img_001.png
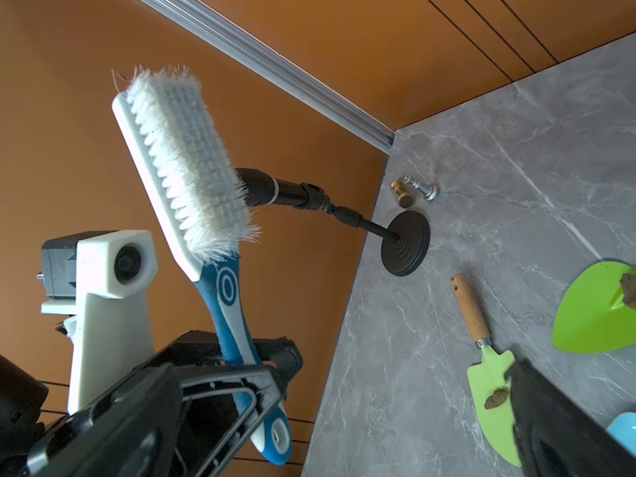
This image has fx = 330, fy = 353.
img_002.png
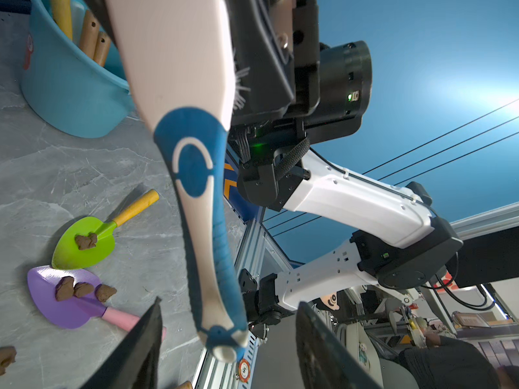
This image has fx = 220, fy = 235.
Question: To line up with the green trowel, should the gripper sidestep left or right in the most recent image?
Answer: left

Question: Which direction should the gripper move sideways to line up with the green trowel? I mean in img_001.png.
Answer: right

